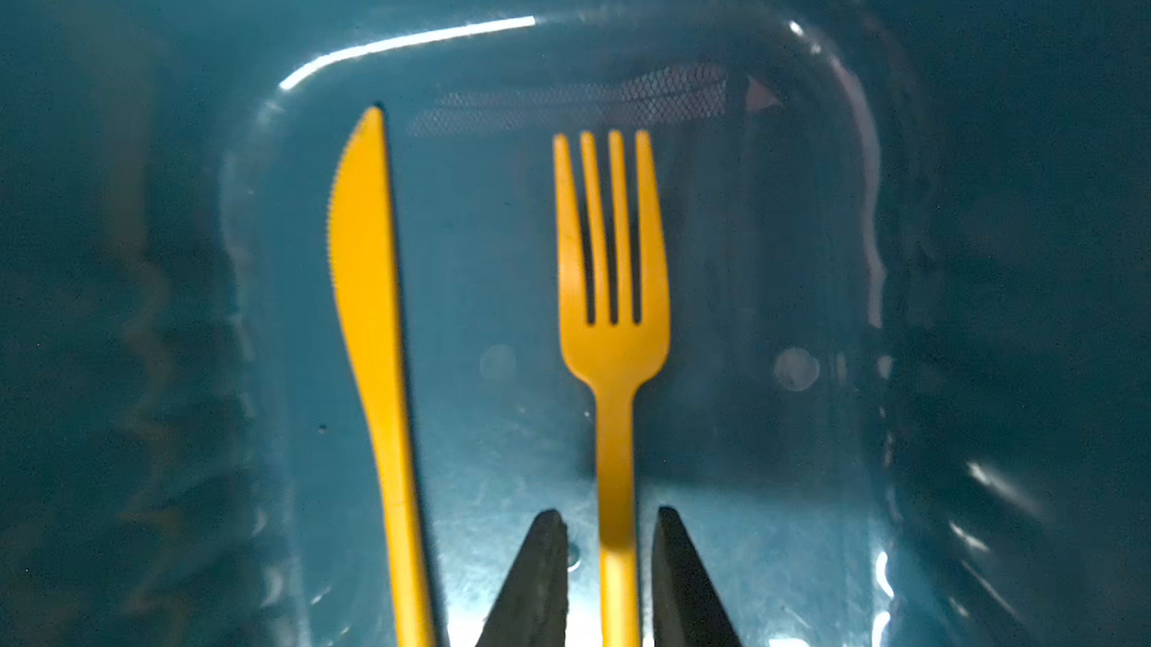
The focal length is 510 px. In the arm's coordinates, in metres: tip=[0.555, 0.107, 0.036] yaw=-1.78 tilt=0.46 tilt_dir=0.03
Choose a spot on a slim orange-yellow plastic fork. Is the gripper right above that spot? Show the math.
Slim orange-yellow plastic fork: at (615, 353)
Spot straight below the gripper: (608, 517)
Gap right in the image ≈ 0.002 m
Gap up in the image ≈ 0.031 m
Image right, in the arm's axes = (cos(yaw), sin(yaw)) = (cos(-1.78), sin(-1.78)) = (-0.208, -0.978)
Image up, in the arm's axes = (-sin(yaw), cos(yaw)) = (0.978, -0.208)
Move = gap right · image right + gap up · image up = 0.002 · (-0.208, -0.978) + 0.031 · (0.978, -0.208) = (0.030, -0.008) m
New position = tip + move = (0.555, 0.107) + (0.030, -0.008) = (0.585, 0.099) m
Distance to move = √(0.030² + (-0.008)²) = 0.031 m
Lined up (within 0.02 m)? 0.031 ≥ 0.02, so no
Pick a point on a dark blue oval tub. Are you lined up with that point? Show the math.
Dark blue oval tub: at (917, 218)
Spot straight below the gripper: (608, 517)
Gap right in the image ≈ 0.055 m
Gap up in the image ≈ 0.057 m
Image right, in the arm's axes = (cos(yaw), sin(yaw)) = (cos(-1.78), sin(-1.78)) = (-0.208, -0.978)
Image up, in the arm's axes = (-sin(yaw), cos(yaw)) = (0.978, -0.208)
Move = gap right · image right + gap up · image up = 0.055 · (-0.208, -0.978) + 0.057 · (0.978, -0.208) = (0.044, -0.066) m
New position = tip + move = (0.555, 0.107) + (0.044, -0.066) = (0.599, 0.041) m
Distance to move = √(0.044² + (-0.066)²) = 0.079 m
Lined up (within 0.02 m)? 0.079 ≥ 0.02, so no
